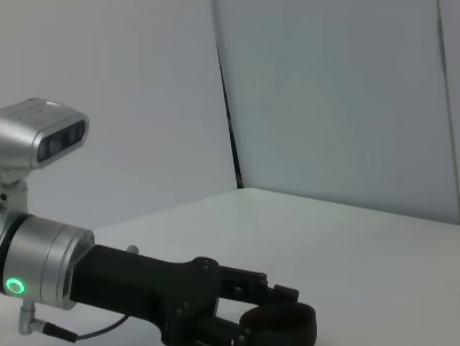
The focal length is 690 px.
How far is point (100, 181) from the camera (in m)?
0.91
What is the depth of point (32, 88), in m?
0.85
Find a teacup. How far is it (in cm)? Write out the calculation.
Pixel: (284, 335)
Edges: (248, 338), (316, 330)
Size in pixels = √((316 - 248)² + (338 - 330)²) = 68 px
Real size ≈ 4.6 cm
Depth = focal length × real size / size in pixels = 690 × 4.6 / 68 = 46.7 cm
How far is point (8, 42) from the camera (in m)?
0.83
